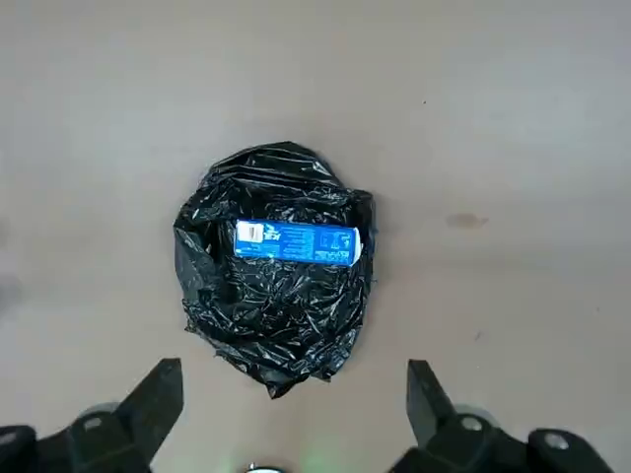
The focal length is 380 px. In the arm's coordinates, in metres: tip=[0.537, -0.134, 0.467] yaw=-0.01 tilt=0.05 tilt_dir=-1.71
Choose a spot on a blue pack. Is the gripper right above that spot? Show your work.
Blue pack: pixel (259, 238)
Where the gripper would land: (318, 228)
Offset right in the image ≈ -0.085 m
Offset up in the image ≈ -0.015 m
Image right, in the arm's axes = (cos(yaw), sin(yaw)) = (cos(-0.01), sin(-0.01)) = (1.000, -0.010)
Image up, in the arm's axes = (-sin(yaw), cos(yaw)) = (0.010, 1.000)
Move = offset right * image right + offset up * image up = -0.085 * (1.000, -0.010) + (-0.015) * (0.010, 1.000) = (-0.085, -0.014) m
Target = tip + move = (0.537, -0.134) + (-0.085, -0.014) = (0.452, -0.148) m
Distance to move = sqrt((-0.085)^2 + (-0.014)^2) = 0.086 m
Lined up (within 0.02 m)? 0.086 >= 0.02, so no
